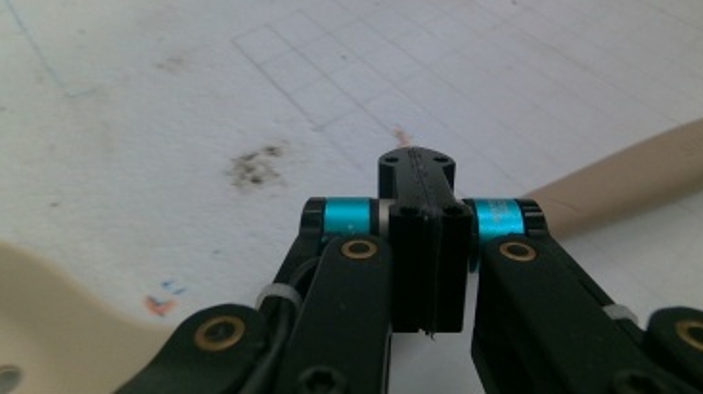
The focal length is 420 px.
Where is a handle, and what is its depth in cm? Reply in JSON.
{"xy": [700, 152], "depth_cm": 14.4}
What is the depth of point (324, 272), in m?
0.065
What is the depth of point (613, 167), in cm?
14.1
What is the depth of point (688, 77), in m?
0.195
